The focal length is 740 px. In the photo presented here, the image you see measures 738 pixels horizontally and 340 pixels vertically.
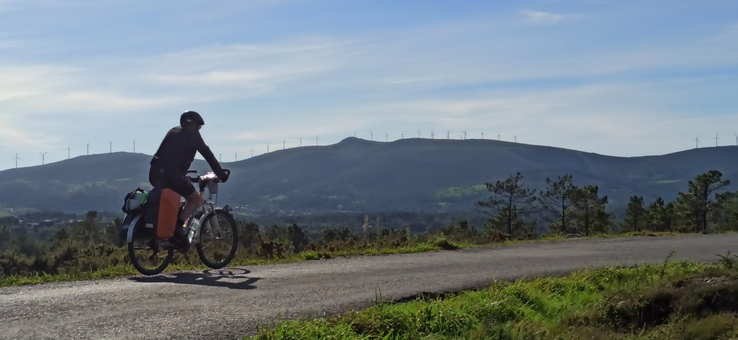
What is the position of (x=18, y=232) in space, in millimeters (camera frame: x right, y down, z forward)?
(-37529, 6715, 79188)

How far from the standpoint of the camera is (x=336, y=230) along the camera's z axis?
31.4 meters

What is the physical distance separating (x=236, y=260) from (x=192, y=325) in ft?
17.3

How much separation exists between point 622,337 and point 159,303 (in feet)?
13.7

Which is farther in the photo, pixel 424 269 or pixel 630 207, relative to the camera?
pixel 630 207

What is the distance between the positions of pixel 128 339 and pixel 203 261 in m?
4.74

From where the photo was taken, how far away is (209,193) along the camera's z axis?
1018 cm

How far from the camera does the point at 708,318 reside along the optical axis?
6.71m

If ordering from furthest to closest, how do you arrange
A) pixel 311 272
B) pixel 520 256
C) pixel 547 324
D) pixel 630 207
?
1. pixel 630 207
2. pixel 520 256
3. pixel 311 272
4. pixel 547 324

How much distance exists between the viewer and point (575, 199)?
158 ft

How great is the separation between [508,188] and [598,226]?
15.1 metres

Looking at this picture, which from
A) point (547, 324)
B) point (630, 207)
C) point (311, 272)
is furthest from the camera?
point (630, 207)

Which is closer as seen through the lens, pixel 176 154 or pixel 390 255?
pixel 176 154

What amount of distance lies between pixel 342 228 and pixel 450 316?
1116 inches

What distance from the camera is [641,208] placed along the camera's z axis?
5203cm

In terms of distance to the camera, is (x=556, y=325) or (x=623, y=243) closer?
(x=556, y=325)

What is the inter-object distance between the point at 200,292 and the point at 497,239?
992cm

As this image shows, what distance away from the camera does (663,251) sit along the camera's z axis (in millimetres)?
12750

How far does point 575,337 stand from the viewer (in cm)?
640

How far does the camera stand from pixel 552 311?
7.32 m

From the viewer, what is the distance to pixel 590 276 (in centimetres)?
889

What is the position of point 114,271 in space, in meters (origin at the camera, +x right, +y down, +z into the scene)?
(-3.17, 1.27, 9.21)

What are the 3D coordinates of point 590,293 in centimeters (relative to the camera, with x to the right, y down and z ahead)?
(246, 137, 823)
